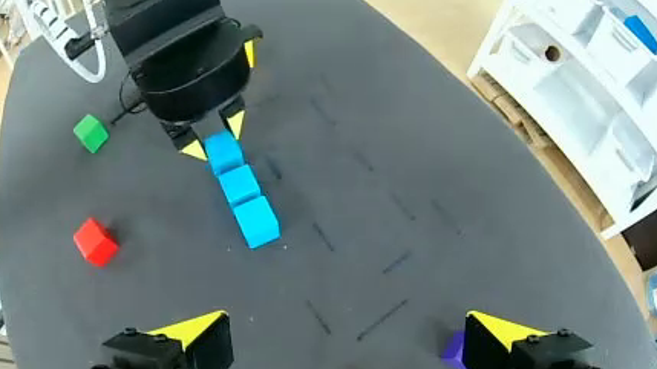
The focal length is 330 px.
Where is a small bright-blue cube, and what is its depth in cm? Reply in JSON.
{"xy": [254, 215], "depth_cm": 25.9}
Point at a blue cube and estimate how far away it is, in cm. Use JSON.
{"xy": [238, 184], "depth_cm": 27.1}
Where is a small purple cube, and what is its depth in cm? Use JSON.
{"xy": [452, 355], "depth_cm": 24.2}
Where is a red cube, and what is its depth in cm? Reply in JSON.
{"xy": [92, 238], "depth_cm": 21.8}
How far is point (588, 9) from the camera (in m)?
0.867
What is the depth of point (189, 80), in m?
0.141
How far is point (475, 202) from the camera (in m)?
0.337
